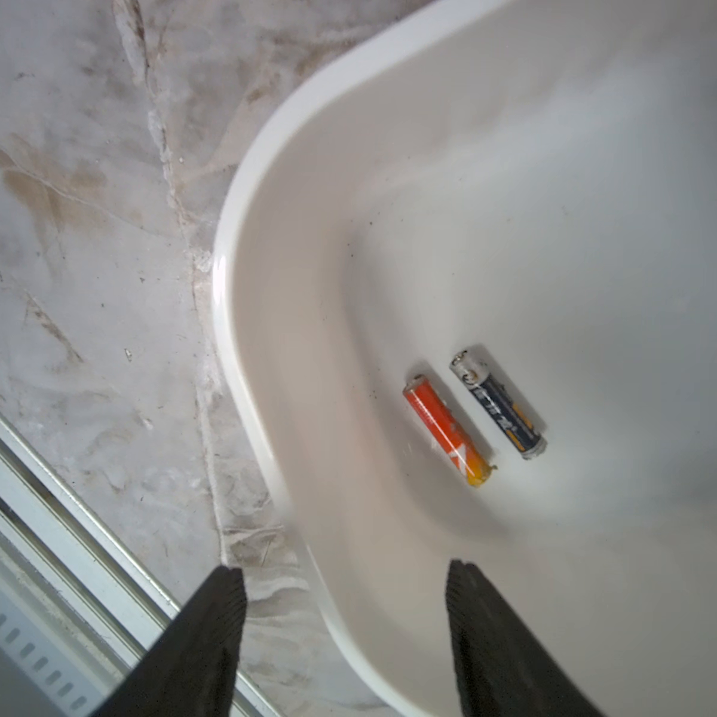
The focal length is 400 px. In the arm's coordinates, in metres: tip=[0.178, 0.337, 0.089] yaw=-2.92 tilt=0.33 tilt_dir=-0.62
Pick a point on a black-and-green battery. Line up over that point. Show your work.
Black-and-green battery: pixel (469, 367)
Where the gripper would land: (387, 457)
Error right in the picture ≈ 0.029 m
Error up in the picture ≈ 0.036 m
Picture right, in the arm's axes = (cos(yaw), sin(yaw)) = (cos(-2.92), sin(-2.92)) = (-0.976, -0.220)
Picture up, in the arm's axes = (-sin(yaw), cos(yaw)) = (0.220, -0.976)
Move = error right × picture right + error up × picture up = 0.029 × (-0.976, -0.220) + 0.036 × (0.220, -0.976) = (-0.020, -0.042) m
Goal = tip + move = (0.178, 0.337) + (-0.020, -0.042) = (0.158, 0.295) m
Distance to move = √((-0.020)² + (-0.042)²) = 0.047 m
Lined up before the move (within 0.02 m)? 0.047 ≥ 0.02, so no
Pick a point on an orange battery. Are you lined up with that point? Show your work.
Orange battery: pixel (453, 439)
Where the gripper would land: (387, 457)
Error right in the picture ≈ 0.024 m
Error up in the picture ≈ 0.010 m
Picture right, in the arm's axes = (cos(yaw), sin(yaw)) = (cos(-2.92), sin(-2.92)) = (-0.976, -0.220)
Picture up, in the arm's axes = (-sin(yaw), cos(yaw)) = (0.220, -0.976)
Move = error right × picture right + error up × picture up = 0.024 × (-0.976, -0.220) + 0.010 × (0.220, -0.976) = (-0.021, -0.015) m
Goal = tip + move = (0.178, 0.337) + (-0.021, -0.015) = (0.157, 0.322) m
Distance to move = √((-0.021)² + (-0.015)²) = 0.026 m
Lined up (within 0.02 m)? 0.026 ≥ 0.02, so no
